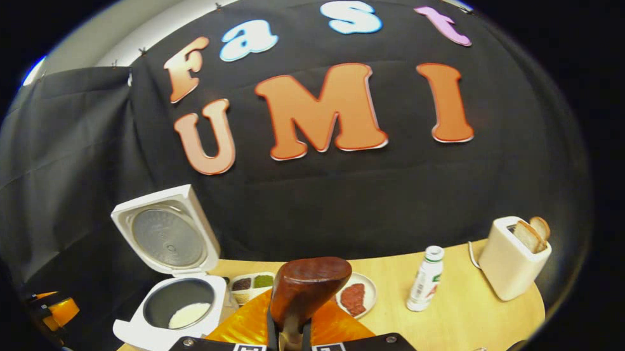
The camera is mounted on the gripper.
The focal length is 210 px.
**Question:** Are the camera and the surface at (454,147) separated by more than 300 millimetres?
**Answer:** yes

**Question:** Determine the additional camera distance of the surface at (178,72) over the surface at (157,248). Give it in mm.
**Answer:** 240

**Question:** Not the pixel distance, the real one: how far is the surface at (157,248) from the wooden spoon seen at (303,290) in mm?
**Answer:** 479

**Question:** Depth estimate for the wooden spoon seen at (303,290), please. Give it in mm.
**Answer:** 67

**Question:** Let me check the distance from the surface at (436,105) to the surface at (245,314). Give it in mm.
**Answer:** 697

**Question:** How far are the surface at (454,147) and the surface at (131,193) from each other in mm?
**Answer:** 1333

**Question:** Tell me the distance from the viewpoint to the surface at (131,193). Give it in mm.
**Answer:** 685

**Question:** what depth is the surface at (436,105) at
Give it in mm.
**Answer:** 515

